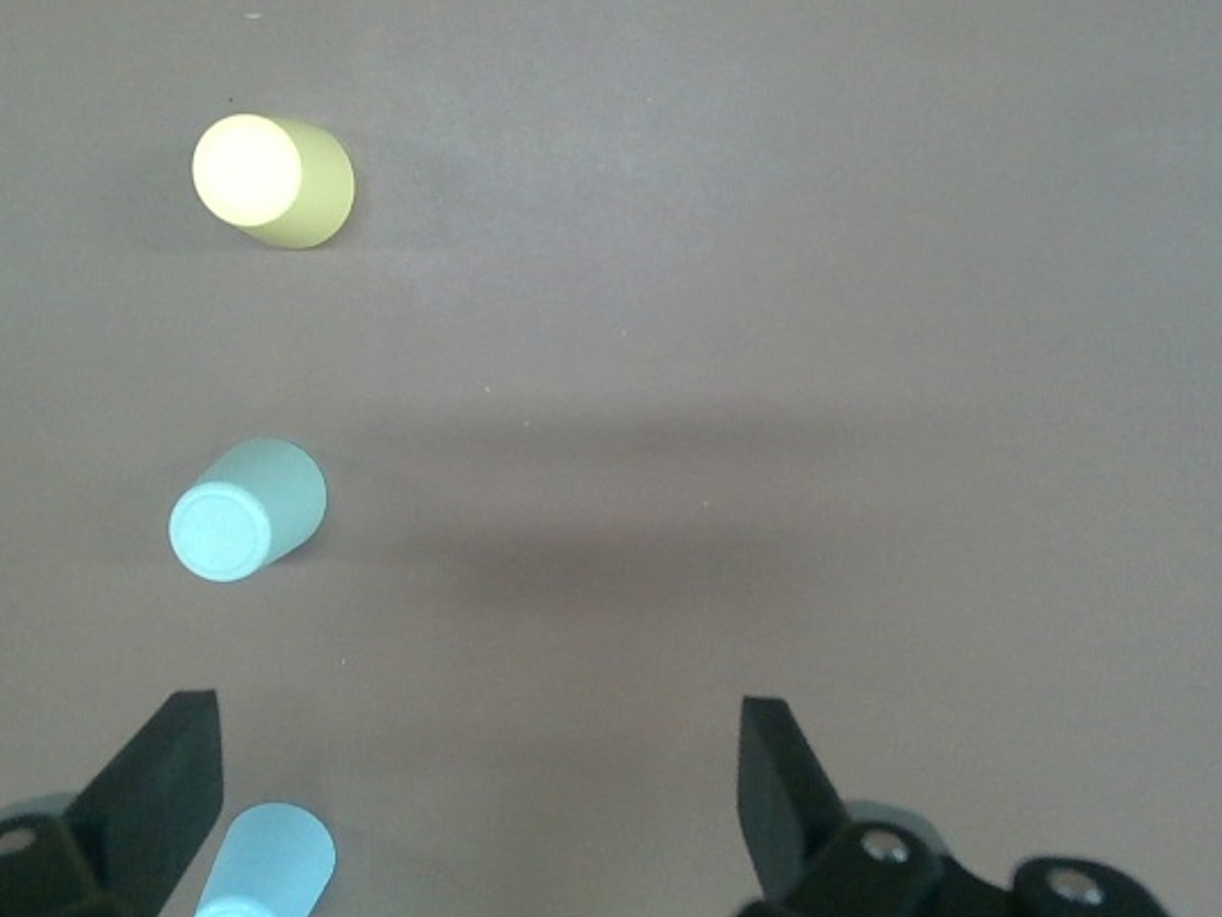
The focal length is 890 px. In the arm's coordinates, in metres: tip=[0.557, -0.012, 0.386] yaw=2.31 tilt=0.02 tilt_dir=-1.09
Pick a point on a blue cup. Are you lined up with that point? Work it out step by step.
Blue cup: pixel (256, 505)
Where the gripper would land: (537, 422)
Gap right in the image ~ -0.151 m
Gap up in the image ~ -0.032 m
Image right, in the arm's axes = (cos(yaw), sin(yaw)) = (cos(2.31), sin(2.31)) = (-0.674, 0.739)
Image up, in the arm's axes = (-sin(yaw), cos(yaw)) = (-0.739, -0.674)
Move = gap right * image right + gap up * image up = -0.151 * (-0.674, 0.739) + (-0.032) * (-0.739, -0.674) = (0.125, -0.090) m
Goal = tip + move = (0.557, -0.012) + (0.125, -0.090) = (0.682, -0.102) m
Length of the move = sqrt(0.125**2 + (-0.090)**2) = 0.154 m
Lined up (within 0.02 m)? 0.154 >= 0.02, so no
